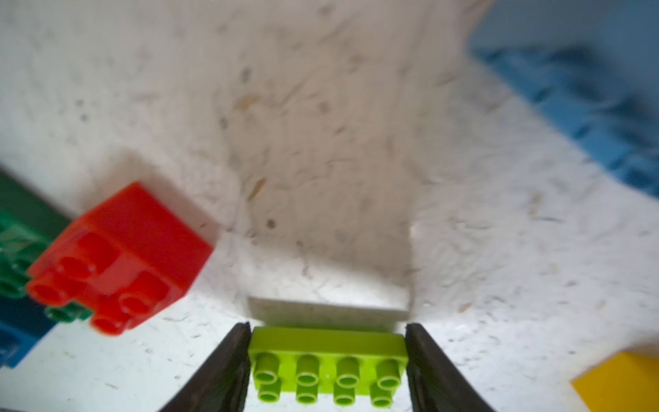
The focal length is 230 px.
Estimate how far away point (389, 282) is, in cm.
8.9
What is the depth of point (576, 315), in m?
0.096
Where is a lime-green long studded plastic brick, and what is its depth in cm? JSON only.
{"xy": [307, 362], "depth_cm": 8.9}
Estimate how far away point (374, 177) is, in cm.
6.8
